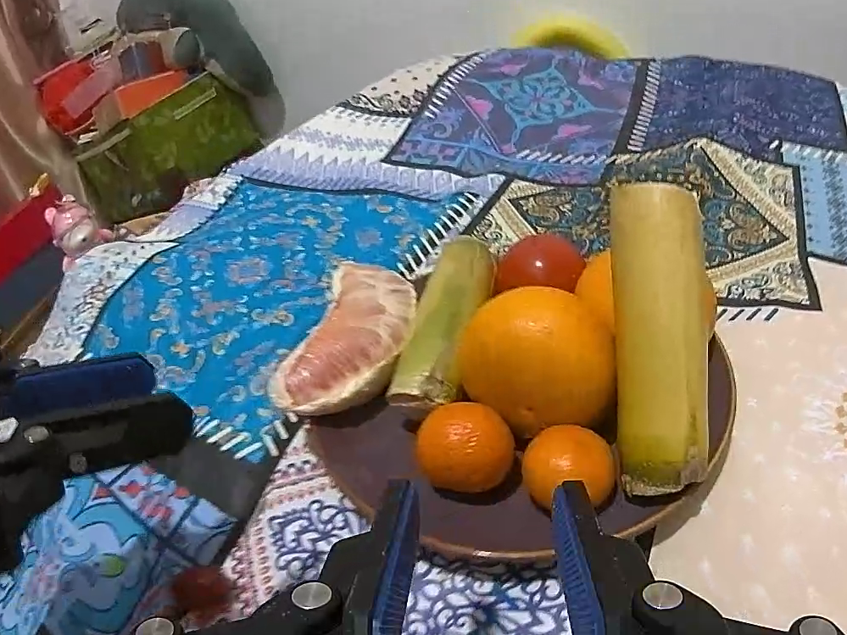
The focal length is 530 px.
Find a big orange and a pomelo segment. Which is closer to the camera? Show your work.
Big orange: at (536, 354), depth ≈ 18.7 cm
Pomelo segment: at (342, 362), depth ≈ 22.7 cm
Comparison: 18.7 < 22.7
Answer: big orange
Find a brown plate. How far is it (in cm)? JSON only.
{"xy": [366, 446], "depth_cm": 22.2}
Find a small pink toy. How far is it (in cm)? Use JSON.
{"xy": [74, 224], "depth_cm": 70.8}
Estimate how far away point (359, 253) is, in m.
0.350
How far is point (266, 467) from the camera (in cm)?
23.7
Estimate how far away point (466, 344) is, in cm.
20.3
